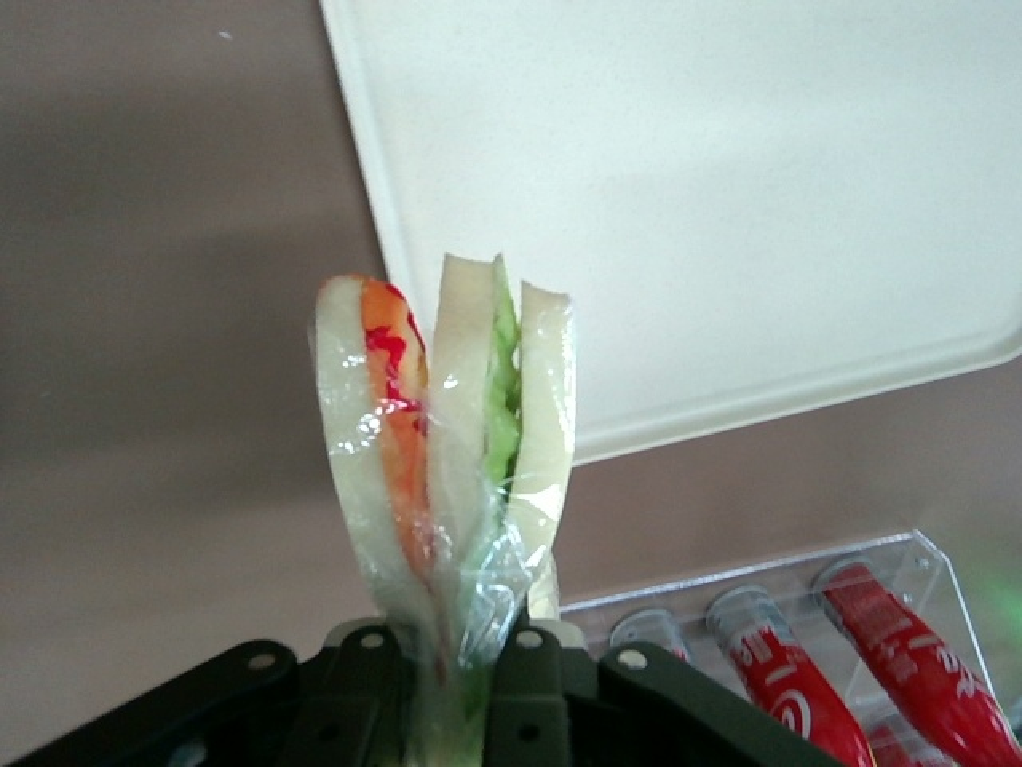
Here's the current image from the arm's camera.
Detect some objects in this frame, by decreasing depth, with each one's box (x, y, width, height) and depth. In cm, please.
- red soda can: [706, 586, 169, 181], 41.2 cm
- red soda can: [814, 559, 208, 208], 40.3 cm
- white tray: [323, 0, 699, 463], 30.2 cm

